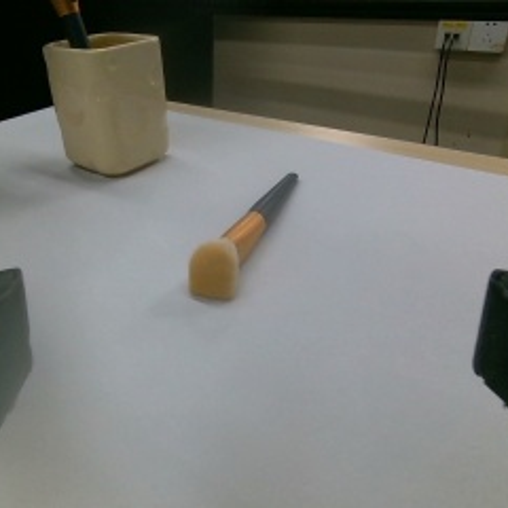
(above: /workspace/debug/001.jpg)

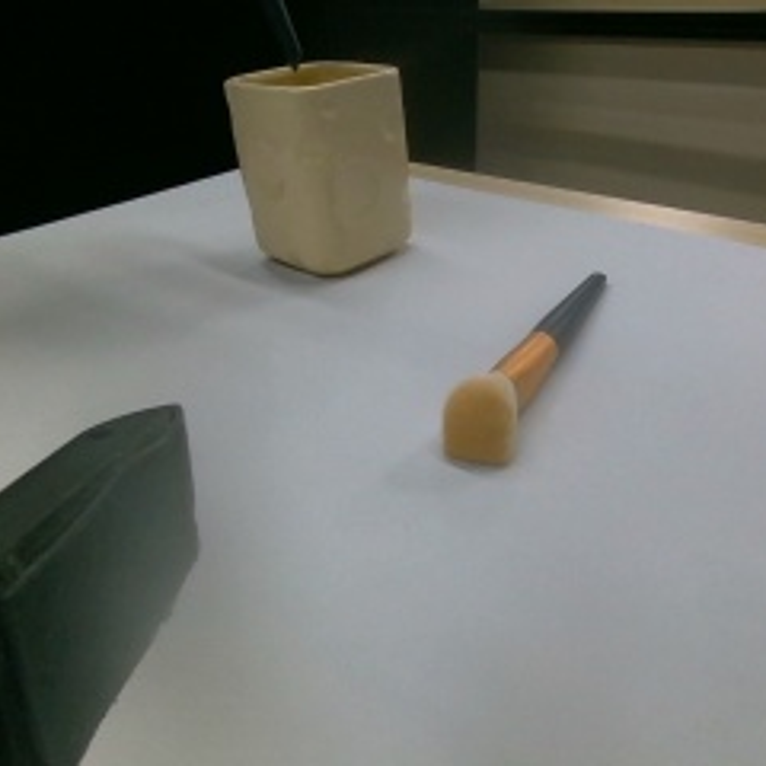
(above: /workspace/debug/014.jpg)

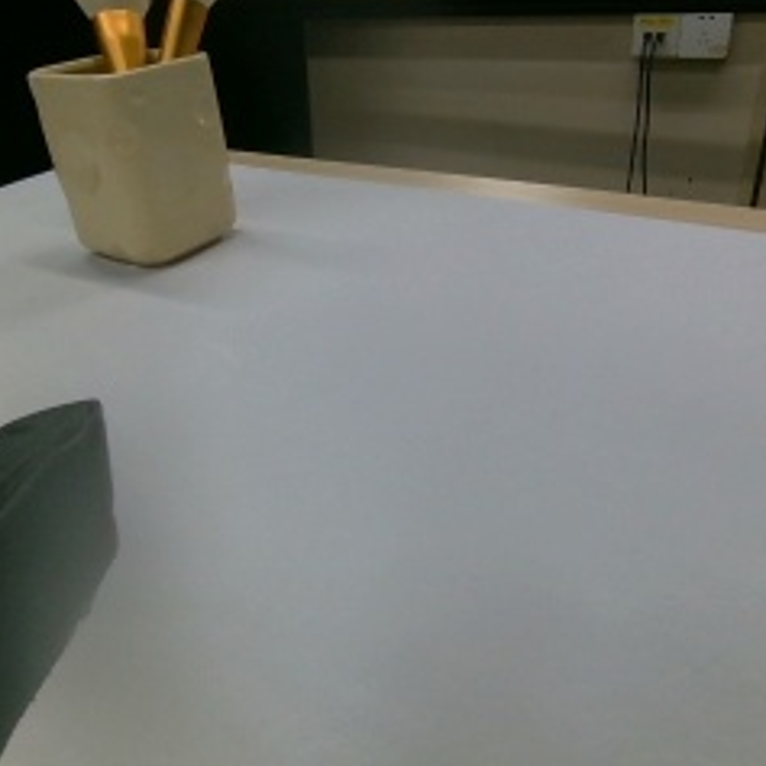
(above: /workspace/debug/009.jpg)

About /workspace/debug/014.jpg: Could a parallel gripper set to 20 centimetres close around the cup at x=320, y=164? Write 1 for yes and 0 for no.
1
